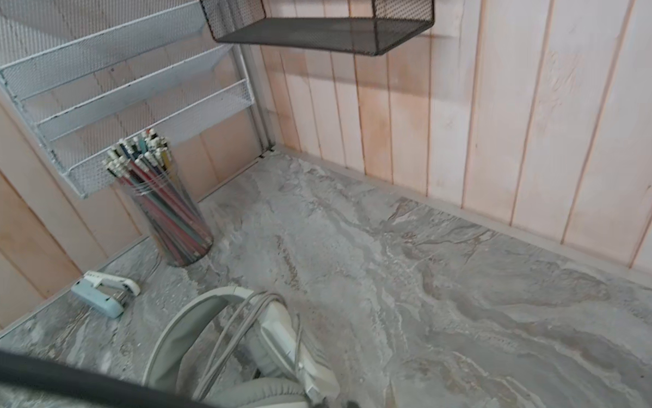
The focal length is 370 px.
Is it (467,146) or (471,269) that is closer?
(471,269)

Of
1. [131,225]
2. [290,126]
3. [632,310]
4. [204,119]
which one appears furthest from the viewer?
[290,126]

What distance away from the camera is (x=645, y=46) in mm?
349

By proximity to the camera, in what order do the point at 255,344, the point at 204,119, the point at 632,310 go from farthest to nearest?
1. the point at 204,119
2. the point at 632,310
3. the point at 255,344

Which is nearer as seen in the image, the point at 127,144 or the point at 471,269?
the point at 471,269

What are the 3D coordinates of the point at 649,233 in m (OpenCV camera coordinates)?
(0.379, 0.033, 0.420)

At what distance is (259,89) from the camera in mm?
808

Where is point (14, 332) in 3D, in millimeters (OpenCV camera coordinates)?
(-465, 180, 551)

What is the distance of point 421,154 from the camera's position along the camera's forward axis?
59.9 cm

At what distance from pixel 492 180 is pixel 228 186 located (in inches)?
19.38

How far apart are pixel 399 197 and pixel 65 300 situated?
0.55 m

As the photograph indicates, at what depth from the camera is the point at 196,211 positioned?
1.930ft

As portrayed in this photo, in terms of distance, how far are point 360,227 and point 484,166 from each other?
0.665ft

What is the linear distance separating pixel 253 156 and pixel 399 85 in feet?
1.37

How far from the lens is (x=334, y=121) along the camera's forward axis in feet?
2.32

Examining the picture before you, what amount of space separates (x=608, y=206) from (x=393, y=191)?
302mm

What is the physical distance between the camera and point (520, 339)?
388 mm

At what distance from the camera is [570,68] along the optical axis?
40.0 centimetres

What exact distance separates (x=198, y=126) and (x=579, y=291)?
0.59m

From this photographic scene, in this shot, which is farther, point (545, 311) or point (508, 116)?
point (508, 116)

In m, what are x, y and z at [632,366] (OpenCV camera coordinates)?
(0.298, 0.148, 0.346)

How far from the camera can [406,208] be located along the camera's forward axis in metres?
0.59

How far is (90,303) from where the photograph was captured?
0.54 m
